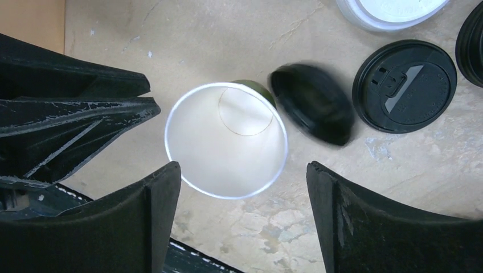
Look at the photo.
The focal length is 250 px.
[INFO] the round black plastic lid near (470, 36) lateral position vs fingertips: 19.2 cm right
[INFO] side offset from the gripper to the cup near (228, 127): 1.8 cm left
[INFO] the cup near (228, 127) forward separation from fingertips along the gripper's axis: 10.6 cm
